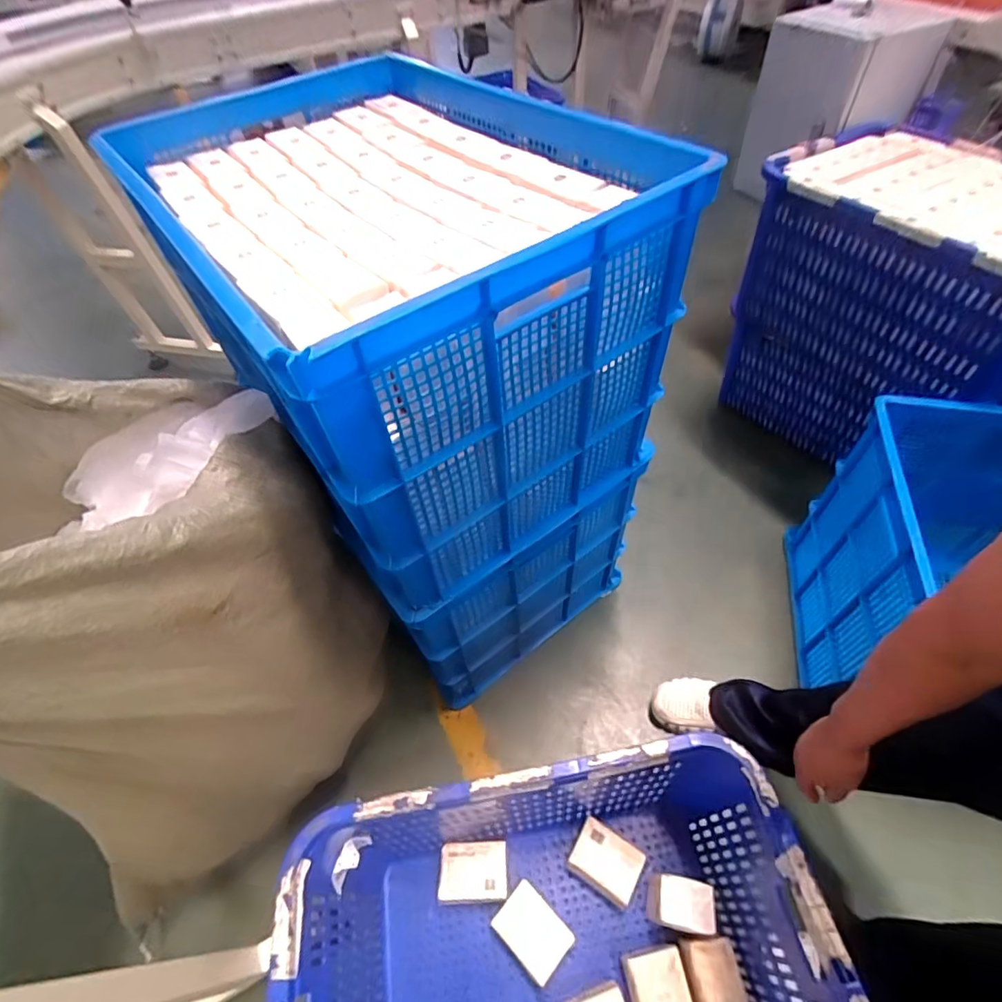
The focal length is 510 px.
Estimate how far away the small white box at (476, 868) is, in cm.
96.2
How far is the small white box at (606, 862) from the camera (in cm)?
96.1
